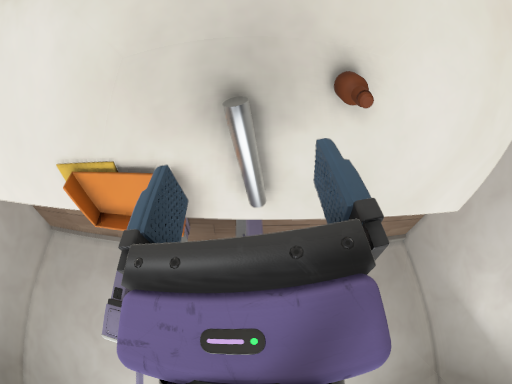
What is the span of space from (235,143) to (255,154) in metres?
0.021

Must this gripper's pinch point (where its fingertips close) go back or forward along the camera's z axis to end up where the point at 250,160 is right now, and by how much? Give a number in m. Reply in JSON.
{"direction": "forward", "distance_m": 0.040}

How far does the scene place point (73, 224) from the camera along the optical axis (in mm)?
1564

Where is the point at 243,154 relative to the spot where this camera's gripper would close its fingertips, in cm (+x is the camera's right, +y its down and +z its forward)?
(-0.3, -1.9, 3.4)

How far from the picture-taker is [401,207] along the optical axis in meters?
0.280

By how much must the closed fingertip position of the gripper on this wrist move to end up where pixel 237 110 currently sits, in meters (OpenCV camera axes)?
(-0.005, -0.046, 0.004)

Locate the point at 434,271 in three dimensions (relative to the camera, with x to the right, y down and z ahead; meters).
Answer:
(2.062, 0.919, 1.495)

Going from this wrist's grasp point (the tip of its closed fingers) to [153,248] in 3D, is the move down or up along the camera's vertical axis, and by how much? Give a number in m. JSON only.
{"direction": "down", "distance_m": 0.036}

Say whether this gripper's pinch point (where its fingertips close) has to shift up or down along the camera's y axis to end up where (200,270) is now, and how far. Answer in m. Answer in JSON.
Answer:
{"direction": "down", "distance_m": 0.040}

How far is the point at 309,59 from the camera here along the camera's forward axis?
0.122 metres

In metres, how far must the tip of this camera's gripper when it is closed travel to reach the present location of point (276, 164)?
0.077

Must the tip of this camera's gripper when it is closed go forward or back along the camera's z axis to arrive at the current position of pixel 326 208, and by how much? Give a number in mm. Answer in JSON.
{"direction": "back", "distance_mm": 19}

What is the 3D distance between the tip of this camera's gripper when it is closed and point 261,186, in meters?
0.071

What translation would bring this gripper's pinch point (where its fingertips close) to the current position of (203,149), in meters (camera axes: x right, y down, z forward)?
(-0.042, -0.028, 0.051)

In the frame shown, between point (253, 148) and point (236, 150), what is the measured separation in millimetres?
15

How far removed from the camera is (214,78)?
0.432 ft

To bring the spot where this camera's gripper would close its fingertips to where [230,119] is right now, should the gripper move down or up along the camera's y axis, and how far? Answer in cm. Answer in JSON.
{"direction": "up", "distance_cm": 4.2}

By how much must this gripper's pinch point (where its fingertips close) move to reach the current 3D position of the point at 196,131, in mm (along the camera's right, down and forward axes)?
(-45, -41, 36)

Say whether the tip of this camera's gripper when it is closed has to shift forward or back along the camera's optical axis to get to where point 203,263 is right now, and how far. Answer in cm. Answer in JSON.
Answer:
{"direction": "back", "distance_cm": 6.7}

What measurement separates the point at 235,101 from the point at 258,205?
11.6cm
